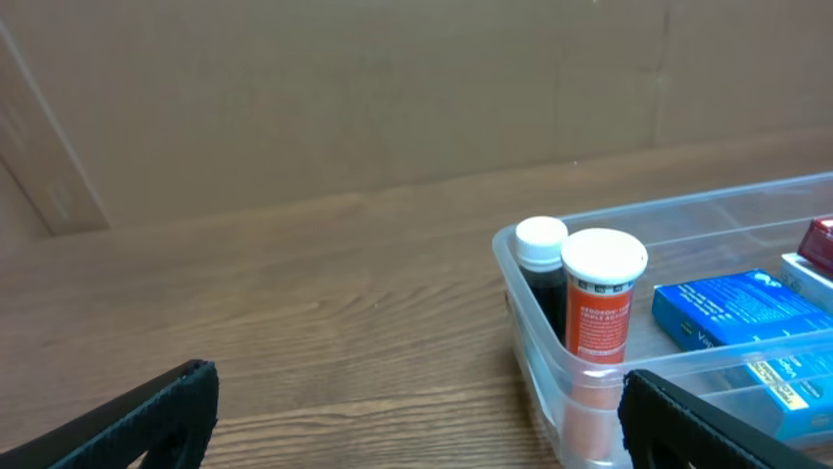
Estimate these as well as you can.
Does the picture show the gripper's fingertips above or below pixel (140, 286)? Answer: Below.
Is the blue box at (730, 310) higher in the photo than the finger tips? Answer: Yes.
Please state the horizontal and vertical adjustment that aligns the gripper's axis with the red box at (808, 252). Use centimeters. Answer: Right 26.5 centimeters, then down 6.3 centimeters.
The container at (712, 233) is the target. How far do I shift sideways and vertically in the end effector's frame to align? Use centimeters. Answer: Right 20.6 centimeters, then down 5.5 centimeters.
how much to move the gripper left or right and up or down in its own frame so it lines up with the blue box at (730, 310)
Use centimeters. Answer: Right 20.4 centimeters, then down 9.2 centimeters.
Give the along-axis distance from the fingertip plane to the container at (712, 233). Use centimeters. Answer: 19.4 centimeters.
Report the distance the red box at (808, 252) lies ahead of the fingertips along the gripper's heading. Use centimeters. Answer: 18.1 centimeters.
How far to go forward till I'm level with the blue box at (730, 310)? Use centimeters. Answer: 15.4 centimeters.
